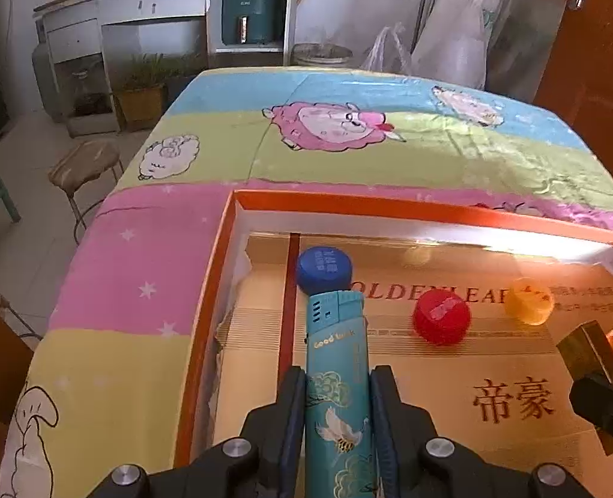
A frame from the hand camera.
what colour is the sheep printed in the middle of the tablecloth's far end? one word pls Pink
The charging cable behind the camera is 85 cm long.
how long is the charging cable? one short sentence The charging cable is 85 cm long.
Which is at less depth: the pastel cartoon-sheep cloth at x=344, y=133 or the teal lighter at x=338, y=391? The teal lighter
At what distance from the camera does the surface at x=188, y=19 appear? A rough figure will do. ~1.42 metres
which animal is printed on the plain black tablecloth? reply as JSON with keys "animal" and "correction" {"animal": "sheep", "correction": "the tablecloth isn't plain black, it's multicoloured with bands of blue, green, pink and yellow"}
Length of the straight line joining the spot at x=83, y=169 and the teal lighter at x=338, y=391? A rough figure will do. ~1.11 metres
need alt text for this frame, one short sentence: A gripper holds a teal lighter over a shallow box with colourful bottle caps in it.
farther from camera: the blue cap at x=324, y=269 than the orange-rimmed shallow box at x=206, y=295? Yes
